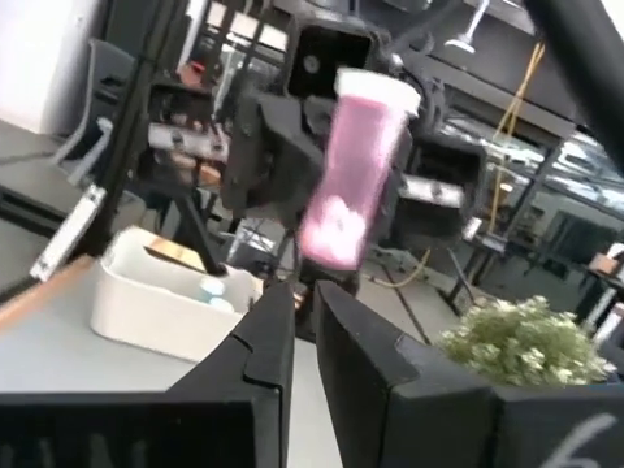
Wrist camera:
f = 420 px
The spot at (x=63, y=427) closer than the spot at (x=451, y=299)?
yes
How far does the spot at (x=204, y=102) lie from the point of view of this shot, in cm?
about 22.2 centimetres
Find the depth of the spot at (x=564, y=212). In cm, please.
about 449.0 centimetres
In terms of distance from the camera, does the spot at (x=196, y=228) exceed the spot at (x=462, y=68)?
no
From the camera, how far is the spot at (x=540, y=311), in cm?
about 54.7 centimetres
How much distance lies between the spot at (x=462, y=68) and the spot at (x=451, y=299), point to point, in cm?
about 217.6 centimetres
